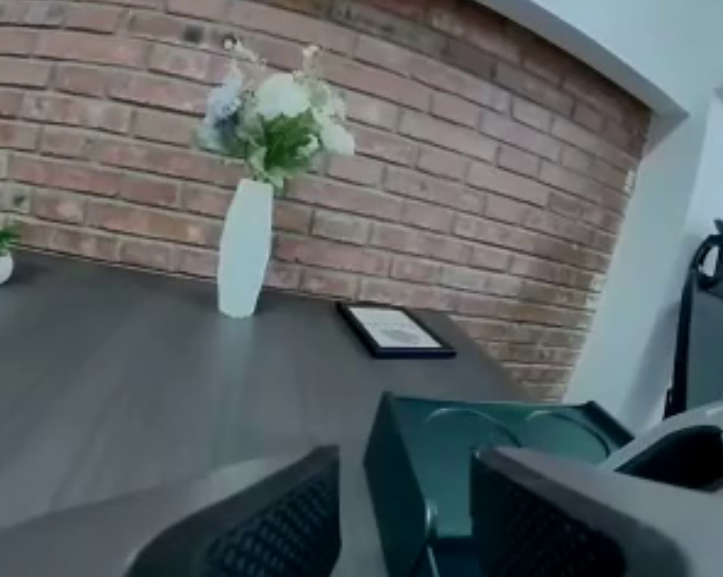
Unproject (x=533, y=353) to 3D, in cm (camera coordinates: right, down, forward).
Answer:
(47.4, 18.3, 94.6)

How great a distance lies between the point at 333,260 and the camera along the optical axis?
0.747 m

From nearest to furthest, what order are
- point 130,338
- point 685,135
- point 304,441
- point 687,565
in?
point 687,565 < point 304,441 < point 130,338 < point 685,135

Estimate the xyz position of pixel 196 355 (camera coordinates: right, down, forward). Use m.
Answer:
(-0.205, 0.083, 0.441)

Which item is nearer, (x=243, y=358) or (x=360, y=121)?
(x=243, y=358)

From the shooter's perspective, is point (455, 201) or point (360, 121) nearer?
point (360, 121)

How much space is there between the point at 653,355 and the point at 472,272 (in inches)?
21.61

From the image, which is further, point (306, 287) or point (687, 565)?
point (306, 287)

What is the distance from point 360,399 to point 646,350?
0.811 meters

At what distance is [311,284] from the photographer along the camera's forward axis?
2.470 feet

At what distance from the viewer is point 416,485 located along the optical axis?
0.210 m

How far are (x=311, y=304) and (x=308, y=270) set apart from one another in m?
0.075

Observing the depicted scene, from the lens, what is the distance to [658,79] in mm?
626

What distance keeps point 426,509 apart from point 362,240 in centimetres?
60.1

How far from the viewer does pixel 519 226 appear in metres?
0.816

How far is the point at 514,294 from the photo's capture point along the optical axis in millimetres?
872

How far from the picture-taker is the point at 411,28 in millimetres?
631

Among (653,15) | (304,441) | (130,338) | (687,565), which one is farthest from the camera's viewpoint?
(653,15)

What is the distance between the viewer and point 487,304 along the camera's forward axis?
2.828ft

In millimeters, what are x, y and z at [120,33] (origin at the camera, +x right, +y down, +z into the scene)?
(-447, -454, 532)

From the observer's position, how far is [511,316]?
2.918ft

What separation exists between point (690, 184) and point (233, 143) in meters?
1.018

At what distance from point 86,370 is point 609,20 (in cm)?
105.9
